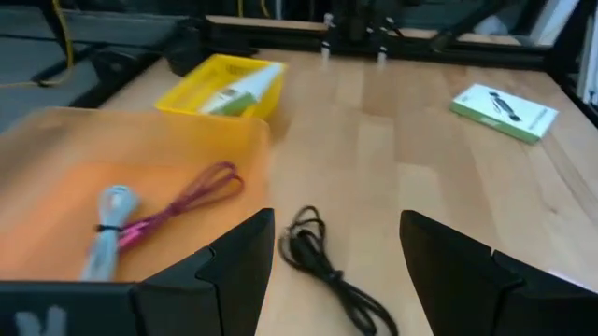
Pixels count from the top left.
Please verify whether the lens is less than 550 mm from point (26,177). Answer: Yes.
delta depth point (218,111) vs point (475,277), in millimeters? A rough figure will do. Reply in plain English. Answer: Something like 291 mm.
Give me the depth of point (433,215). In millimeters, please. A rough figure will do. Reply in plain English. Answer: Around 302 mm.
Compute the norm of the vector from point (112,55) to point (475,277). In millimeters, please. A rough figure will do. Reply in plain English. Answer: Roughly 614 mm.
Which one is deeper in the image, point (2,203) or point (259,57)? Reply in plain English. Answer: Point (259,57) is further away.
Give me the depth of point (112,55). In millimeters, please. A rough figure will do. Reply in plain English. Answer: Its depth is about 510 mm.
